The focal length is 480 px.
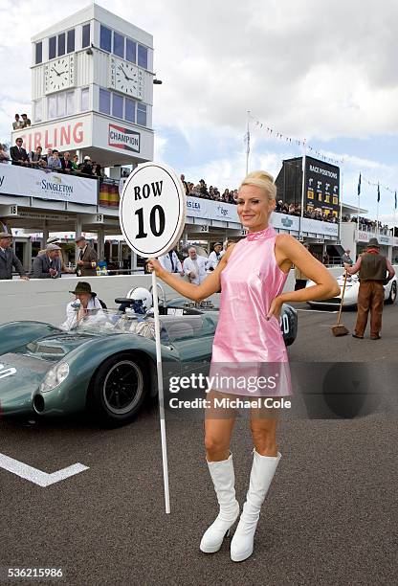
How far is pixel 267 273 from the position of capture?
2.08 meters

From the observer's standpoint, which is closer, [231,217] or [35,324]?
[35,324]

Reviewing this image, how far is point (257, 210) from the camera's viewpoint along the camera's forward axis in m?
2.15

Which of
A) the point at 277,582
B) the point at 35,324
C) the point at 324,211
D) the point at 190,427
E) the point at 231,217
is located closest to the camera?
the point at 277,582

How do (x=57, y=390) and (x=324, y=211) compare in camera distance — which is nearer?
(x=57, y=390)

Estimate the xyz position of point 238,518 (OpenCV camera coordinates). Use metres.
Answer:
(0.20, 1.15, 2.45)

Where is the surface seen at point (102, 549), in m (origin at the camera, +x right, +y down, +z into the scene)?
(-0.44, 1.18, 2.22)

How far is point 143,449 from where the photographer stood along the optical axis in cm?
338

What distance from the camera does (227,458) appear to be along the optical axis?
7.16 ft

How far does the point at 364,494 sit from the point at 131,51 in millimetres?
24763

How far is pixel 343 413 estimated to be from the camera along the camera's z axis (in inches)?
163

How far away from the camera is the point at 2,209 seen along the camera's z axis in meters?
14.9

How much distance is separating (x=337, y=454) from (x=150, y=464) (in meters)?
1.27

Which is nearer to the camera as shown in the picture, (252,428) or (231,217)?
(252,428)

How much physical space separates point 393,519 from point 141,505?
1.32 metres

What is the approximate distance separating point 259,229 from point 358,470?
181cm

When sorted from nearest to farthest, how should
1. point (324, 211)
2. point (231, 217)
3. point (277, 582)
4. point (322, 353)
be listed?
point (277, 582)
point (322, 353)
point (231, 217)
point (324, 211)

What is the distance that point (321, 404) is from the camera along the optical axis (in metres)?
4.32

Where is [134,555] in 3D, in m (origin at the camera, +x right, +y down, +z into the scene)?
(-0.29, 1.18, 2.17)

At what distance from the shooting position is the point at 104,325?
181 inches

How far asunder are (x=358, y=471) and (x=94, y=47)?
23114mm

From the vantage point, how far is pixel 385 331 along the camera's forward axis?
8.59m

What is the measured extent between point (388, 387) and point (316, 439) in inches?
75.5
